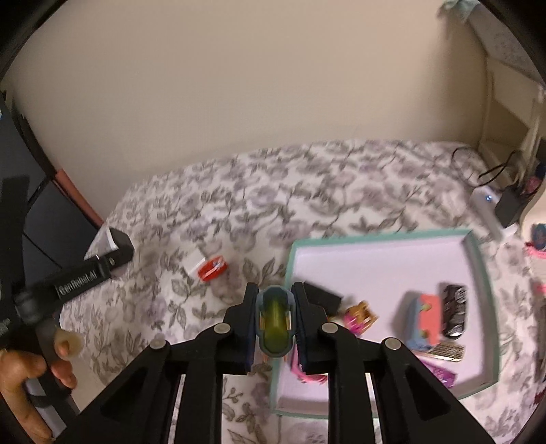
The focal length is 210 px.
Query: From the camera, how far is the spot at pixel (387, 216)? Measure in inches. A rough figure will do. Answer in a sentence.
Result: The range from the camera to the spot at pixel (387, 216) is 12 in.
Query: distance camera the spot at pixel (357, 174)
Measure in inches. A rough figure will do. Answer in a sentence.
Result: The spot at pixel (357, 174) is at a depth of 15 in.
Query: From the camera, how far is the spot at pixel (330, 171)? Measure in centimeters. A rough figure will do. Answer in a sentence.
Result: The distance from the camera to the spot at pixel (330, 171) is 40 cm.
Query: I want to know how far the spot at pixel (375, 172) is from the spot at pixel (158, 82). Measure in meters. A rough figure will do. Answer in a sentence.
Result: The direct distance between the spot at pixel (375, 172) and the spot at pixel (158, 82) works out to 0.65 m.
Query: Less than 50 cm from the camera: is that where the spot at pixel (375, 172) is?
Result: Yes
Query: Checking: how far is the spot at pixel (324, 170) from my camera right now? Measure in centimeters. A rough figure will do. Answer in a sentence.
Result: Measured from the camera, the spot at pixel (324, 170) is 41 cm away.
